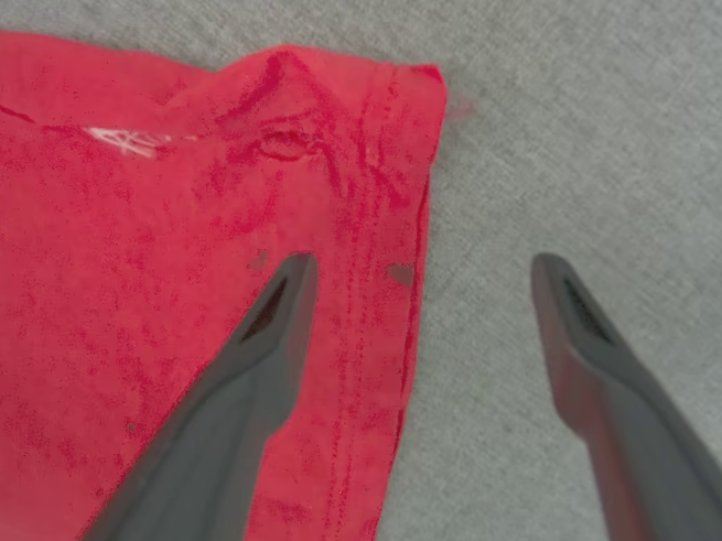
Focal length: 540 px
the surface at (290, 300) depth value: 95 mm
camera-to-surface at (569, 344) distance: 82 mm
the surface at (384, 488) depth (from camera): 173 mm
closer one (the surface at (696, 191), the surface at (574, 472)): the surface at (696, 191)
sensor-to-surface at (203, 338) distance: 160 mm
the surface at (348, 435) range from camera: 167 mm
